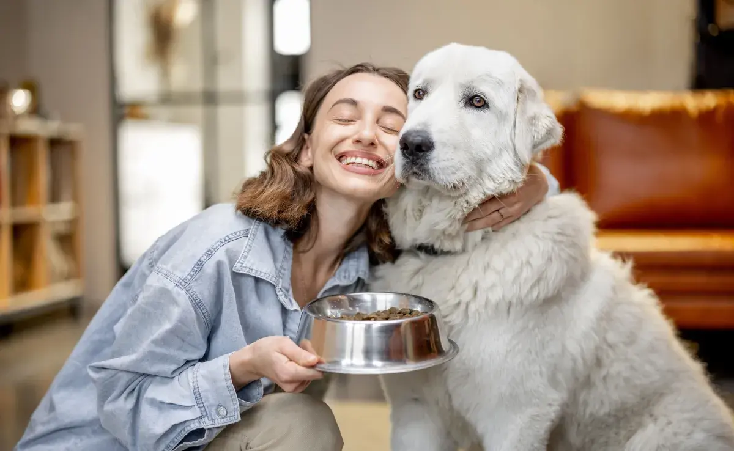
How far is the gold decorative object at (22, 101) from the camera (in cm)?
459.0
